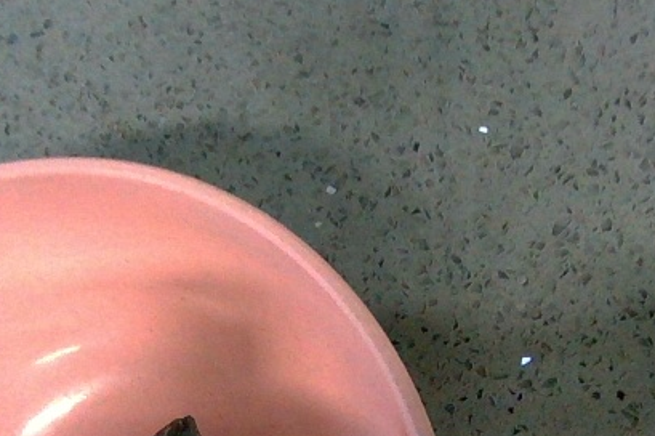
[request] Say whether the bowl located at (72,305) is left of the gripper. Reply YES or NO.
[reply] YES
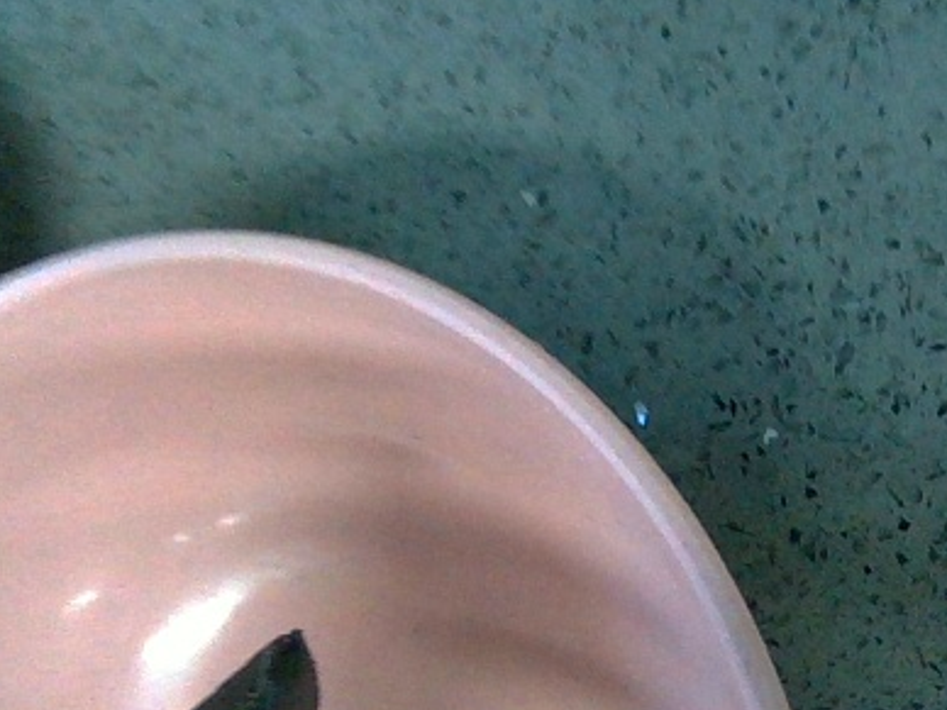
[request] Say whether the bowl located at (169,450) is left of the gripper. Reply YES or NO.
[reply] YES
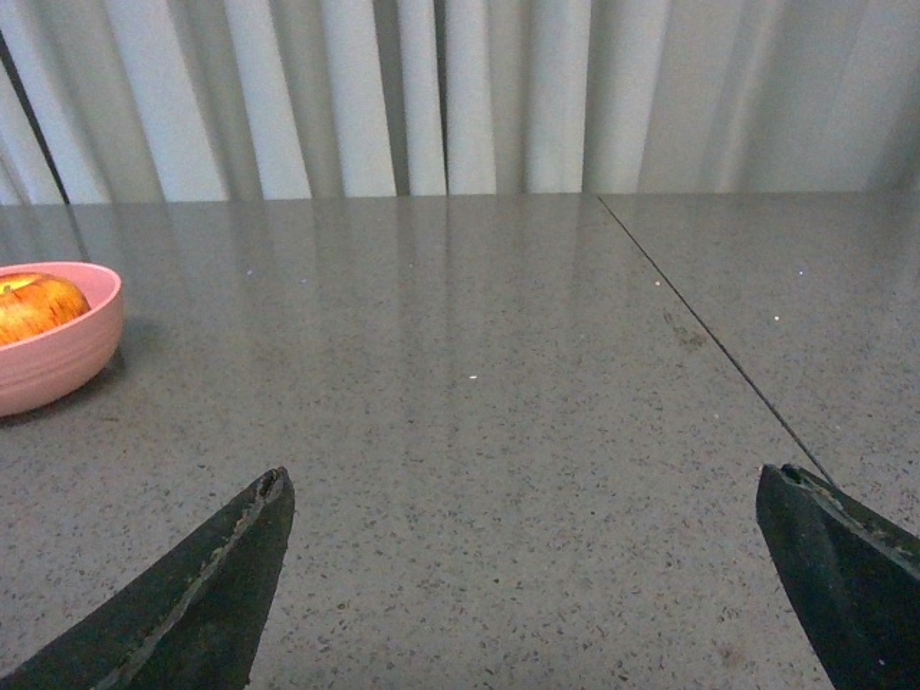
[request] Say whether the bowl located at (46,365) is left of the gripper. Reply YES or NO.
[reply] YES
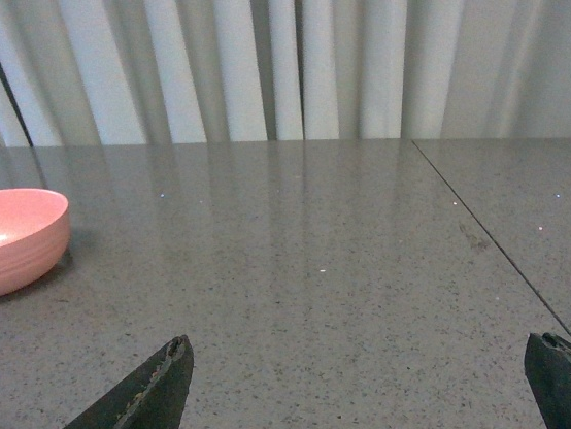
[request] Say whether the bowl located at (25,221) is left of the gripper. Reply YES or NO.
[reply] YES
